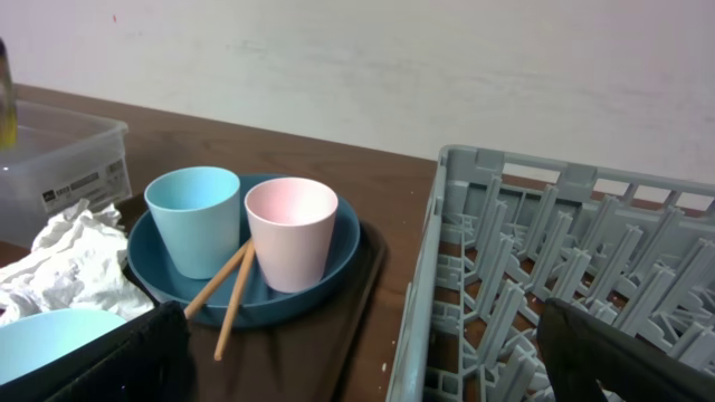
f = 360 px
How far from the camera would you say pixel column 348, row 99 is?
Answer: Roughly 23.6 inches.
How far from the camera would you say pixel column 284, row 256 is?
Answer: Roughly 11.1 inches.
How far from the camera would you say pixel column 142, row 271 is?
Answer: Roughly 11.1 inches.
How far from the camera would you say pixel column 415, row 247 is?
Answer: Roughly 15.8 inches.
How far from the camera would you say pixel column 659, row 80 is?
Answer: Roughly 18.1 inches.
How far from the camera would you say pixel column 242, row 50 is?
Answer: Roughly 24.2 inches.
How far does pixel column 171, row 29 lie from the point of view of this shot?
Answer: Roughly 25.1 inches.
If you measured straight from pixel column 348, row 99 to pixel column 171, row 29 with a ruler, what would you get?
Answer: Roughly 13.5 inches.
